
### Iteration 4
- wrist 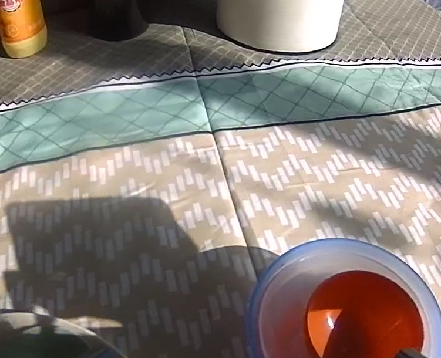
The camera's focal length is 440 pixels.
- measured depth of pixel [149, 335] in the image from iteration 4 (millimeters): 238
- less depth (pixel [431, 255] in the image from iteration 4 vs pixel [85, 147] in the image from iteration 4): pixel [431, 255] in the image from iteration 4

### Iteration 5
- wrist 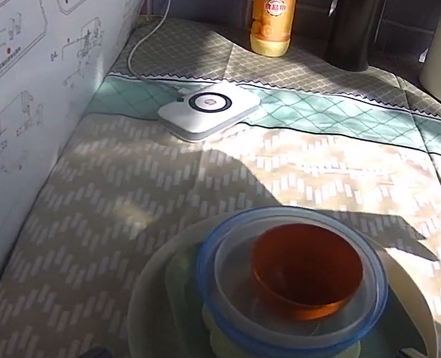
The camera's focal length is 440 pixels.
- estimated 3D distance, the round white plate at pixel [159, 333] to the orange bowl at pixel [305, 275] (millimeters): 96
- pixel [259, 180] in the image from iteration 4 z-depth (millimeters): 329
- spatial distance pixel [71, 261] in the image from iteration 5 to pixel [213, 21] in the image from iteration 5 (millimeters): 484
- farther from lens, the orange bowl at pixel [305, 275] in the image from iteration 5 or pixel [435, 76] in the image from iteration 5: pixel [435, 76] in the image from iteration 5
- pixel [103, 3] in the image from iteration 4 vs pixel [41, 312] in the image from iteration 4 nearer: pixel [41, 312] in the image from iteration 4
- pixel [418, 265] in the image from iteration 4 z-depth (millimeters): 277
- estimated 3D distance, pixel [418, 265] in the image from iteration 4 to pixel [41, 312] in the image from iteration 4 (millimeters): 253
